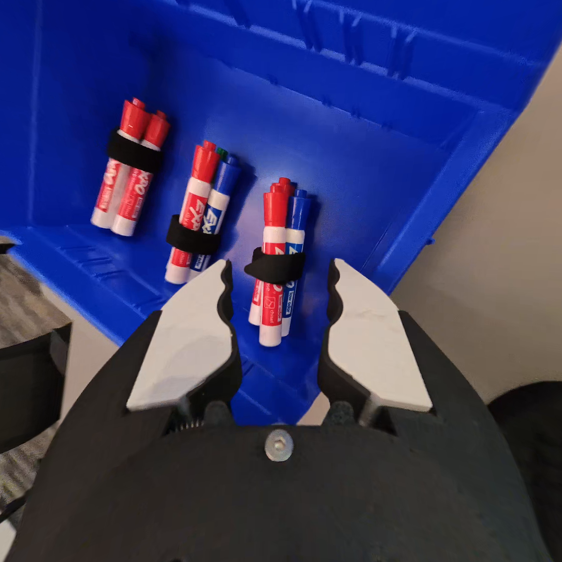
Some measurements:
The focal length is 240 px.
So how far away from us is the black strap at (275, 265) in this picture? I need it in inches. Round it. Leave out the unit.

7

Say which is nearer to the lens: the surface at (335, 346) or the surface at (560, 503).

surface at (335, 346)

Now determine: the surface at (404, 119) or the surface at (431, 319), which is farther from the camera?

surface at (431, 319)

